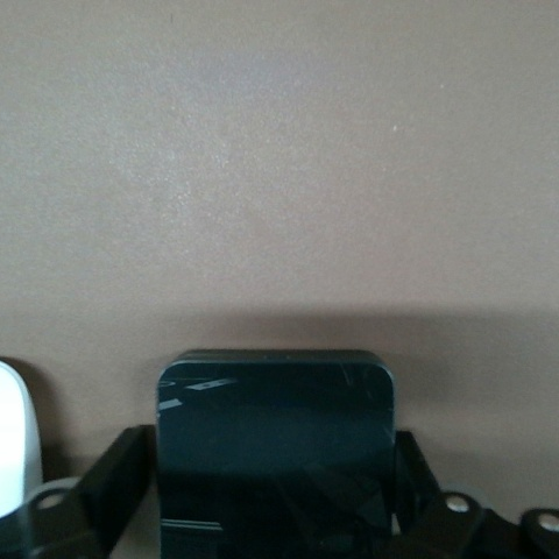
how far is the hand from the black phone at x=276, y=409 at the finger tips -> ~0.039 metres.
